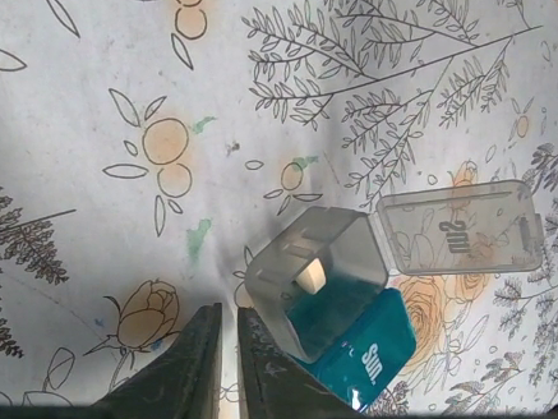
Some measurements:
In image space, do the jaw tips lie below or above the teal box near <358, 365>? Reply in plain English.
The jaw tips appear above the teal box near <358, 365> in the image.

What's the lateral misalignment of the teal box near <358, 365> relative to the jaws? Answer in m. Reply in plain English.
Lining my fingers up with the teal box near <358, 365> takes a sideways move of 0.037 m to the right.

